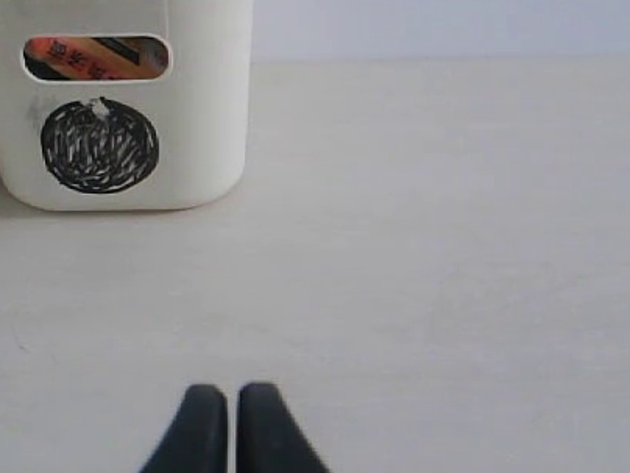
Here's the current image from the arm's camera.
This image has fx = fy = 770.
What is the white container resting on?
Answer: A pale tabletop
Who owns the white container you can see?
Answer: The photo doesn't show who owns it, so I can't tell.
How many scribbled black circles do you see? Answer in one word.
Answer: One
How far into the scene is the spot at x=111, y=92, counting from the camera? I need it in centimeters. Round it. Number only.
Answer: 41
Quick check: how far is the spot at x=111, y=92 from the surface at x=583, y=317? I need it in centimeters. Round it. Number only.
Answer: 27
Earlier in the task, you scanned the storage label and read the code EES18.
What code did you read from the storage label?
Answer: EES18
